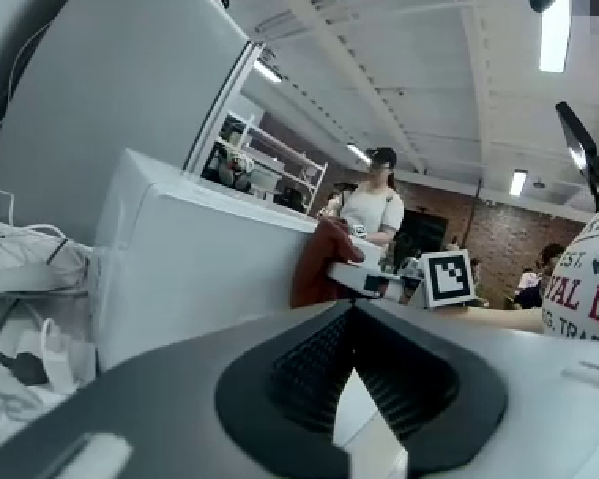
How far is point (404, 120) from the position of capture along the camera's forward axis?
3.295m

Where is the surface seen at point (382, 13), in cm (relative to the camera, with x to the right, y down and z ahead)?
(61.3, -185.5, 132.7)

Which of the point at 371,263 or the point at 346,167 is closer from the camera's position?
the point at 371,263

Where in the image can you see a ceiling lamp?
(555, 40)

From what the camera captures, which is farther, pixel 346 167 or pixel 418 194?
pixel 346 167

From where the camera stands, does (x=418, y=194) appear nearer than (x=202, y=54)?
No

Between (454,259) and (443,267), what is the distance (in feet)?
0.064

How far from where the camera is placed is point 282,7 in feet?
6.139

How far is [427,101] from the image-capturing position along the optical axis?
2.518 meters

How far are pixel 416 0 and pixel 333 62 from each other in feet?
4.889

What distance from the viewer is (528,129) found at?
6.385ft

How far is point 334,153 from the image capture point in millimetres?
4753

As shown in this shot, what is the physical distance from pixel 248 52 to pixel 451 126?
11.214ft

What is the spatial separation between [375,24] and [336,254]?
2567mm

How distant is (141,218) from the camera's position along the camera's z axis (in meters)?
0.187

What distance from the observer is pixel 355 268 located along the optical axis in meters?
0.300

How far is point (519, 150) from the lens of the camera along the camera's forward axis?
245.7 centimetres

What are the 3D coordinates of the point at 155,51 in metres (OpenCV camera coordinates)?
(-0.405, -0.459, 0.471)
